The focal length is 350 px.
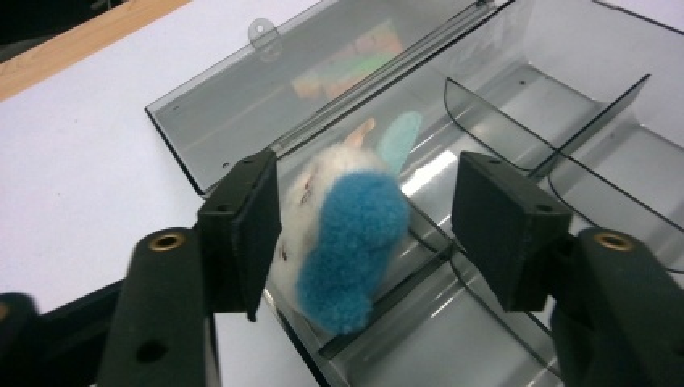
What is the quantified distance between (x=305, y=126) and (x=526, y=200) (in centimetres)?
8.6

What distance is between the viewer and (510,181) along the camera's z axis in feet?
0.279

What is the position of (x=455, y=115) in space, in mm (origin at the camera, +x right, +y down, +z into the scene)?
(57, -40, 177)

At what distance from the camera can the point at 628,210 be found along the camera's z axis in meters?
0.145

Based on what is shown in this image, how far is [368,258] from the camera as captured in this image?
11.4 centimetres

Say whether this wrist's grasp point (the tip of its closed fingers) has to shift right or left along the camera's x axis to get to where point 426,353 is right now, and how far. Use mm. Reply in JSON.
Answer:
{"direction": "right", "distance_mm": 21}

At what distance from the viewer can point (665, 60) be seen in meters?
0.142

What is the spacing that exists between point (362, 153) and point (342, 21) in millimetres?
152

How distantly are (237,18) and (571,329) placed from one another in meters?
0.283

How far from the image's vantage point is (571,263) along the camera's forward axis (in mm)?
69

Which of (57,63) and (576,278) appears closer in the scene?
(576,278)

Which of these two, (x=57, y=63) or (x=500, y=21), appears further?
(x=57, y=63)

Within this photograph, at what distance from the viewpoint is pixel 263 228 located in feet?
0.297

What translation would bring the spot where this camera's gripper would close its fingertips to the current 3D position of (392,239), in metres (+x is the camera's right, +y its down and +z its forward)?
(0.007, 0.013, 0.004)

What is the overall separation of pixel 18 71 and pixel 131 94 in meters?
0.162

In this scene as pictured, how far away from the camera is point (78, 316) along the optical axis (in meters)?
0.062

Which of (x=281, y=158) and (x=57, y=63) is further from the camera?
(x=57, y=63)

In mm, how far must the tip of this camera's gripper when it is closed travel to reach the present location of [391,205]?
7

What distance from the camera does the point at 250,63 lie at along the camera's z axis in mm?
232

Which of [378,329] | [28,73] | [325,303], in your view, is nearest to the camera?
[325,303]

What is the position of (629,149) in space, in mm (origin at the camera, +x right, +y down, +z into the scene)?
(133, -21, 161)

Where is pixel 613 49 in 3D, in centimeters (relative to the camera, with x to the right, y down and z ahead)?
(12.1, -6.4, 15.4)

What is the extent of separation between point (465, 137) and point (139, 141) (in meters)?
0.190

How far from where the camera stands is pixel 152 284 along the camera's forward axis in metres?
0.060

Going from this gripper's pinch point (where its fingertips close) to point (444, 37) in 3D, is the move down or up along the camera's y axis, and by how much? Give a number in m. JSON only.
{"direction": "up", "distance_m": 0.071}

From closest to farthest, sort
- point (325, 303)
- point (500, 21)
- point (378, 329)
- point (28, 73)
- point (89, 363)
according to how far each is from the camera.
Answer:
point (89, 363)
point (325, 303)
point (378, 329)
point (500, 21)
point (28, 73)

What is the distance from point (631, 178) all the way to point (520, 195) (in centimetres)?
11.6
